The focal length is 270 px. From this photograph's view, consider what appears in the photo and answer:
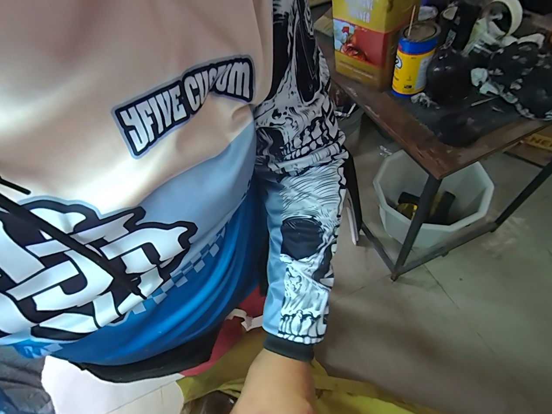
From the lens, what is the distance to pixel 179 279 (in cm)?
24.1

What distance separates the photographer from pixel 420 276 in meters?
1.102

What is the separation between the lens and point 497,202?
3.685ft

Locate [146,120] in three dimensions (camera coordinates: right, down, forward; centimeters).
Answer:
(-7.3, -4.9, 15.4)

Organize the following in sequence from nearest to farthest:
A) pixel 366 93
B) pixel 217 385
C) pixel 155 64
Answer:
pixel 155 64 < pixel 217 385 < pixel 366 93

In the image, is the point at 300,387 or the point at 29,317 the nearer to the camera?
the point at 29,317

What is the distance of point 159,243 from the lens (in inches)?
7.53

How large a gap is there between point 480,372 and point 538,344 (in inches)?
9.51

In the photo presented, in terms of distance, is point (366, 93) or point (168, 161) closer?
point (168, 161)

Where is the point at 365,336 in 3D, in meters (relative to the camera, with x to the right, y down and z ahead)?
(0.345, 0.501, 1.052)

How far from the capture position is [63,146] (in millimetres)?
140

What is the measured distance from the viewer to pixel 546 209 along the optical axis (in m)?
1.183

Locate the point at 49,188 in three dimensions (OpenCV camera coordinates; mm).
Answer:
(-125, -10, 149)

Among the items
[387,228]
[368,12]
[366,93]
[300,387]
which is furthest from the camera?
[387,228]

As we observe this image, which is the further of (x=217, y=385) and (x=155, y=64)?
(x=217, y=385)

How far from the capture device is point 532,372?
896 mm

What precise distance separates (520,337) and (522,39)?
36.25 inches

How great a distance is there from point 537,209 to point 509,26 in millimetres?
965

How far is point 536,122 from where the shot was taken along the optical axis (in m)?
0.521

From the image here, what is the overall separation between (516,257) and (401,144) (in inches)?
34.08

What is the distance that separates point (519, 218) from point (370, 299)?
87.0cm

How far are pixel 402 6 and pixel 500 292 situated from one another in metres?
1.026

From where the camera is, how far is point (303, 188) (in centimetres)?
29.6
